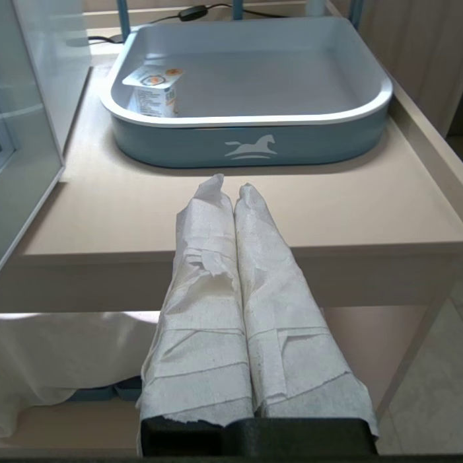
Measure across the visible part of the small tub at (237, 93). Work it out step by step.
Actual size ~ 33.8 cm
Opposite edges: (101, 98), (391, 88)
Size in pixels = sqrt((391 - 101)**2 + (98 - 88)**2) = 290 px
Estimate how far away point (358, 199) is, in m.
0.439
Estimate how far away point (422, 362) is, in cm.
125.6
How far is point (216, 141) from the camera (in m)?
0.471
